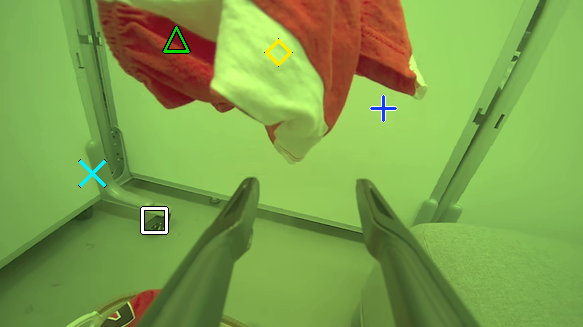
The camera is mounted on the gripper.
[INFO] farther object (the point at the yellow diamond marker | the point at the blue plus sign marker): the point at the blue plus sign marker
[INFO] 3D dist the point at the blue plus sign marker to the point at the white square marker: 27.3 in
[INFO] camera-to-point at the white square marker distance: 27.5 in
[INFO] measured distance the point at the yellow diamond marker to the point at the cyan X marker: 31.0 in
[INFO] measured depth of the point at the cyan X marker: 26.2 in
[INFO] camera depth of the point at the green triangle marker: 4.4 in
